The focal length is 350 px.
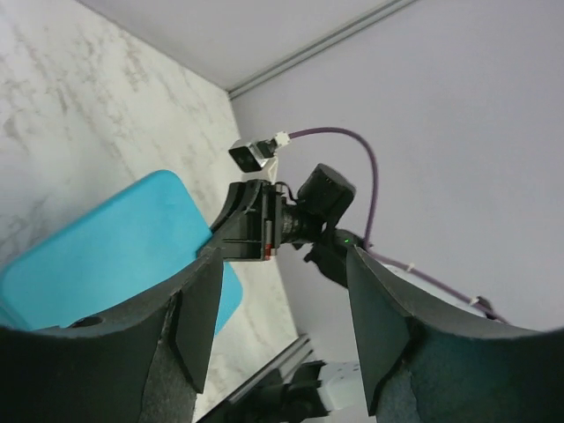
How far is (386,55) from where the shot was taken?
0.866m

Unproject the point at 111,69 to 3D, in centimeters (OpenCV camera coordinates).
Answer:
(-30.3, -24.8, 59.1)

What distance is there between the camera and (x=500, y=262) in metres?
0.769

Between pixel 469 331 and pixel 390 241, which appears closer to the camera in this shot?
pixel 469 331

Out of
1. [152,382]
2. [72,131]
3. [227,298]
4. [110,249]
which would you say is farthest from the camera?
[72,131]

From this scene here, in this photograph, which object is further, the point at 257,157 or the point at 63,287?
the point at 257,157

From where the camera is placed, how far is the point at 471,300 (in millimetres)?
498

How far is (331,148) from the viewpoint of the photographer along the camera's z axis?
0.919 meters

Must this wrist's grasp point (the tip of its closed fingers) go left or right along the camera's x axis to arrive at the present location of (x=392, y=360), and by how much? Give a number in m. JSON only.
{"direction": "right", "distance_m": 0.028}

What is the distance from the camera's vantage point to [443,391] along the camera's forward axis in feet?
0.201

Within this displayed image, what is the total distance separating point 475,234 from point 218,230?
0.645 meters

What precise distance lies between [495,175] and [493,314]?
0.409m

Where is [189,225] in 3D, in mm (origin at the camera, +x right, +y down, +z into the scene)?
(-104, 13, 368)

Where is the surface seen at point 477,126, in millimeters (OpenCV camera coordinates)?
(437, -199, 788)

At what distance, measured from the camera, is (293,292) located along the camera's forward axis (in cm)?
95.2

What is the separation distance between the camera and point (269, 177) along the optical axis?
17.42 inches

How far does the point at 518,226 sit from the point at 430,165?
231 mm

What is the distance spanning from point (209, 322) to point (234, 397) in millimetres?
564

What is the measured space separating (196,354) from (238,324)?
0.604m

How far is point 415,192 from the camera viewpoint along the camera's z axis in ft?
2.748

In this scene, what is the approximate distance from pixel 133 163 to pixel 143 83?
19.2cm

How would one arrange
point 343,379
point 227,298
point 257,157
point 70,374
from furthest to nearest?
point 343,379 > point 257,157 > point 227,298 > point 70,374

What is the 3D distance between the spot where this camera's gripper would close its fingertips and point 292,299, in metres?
0.834

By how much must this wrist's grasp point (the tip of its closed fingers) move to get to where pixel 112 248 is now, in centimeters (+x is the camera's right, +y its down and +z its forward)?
(-15.3, 1.2, 15.4)

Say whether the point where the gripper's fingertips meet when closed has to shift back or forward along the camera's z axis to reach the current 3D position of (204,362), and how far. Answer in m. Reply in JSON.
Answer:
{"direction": "back", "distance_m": 0.033}

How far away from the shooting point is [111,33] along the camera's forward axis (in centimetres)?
62.1

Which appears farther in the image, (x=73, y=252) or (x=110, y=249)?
(x=110, y=249)
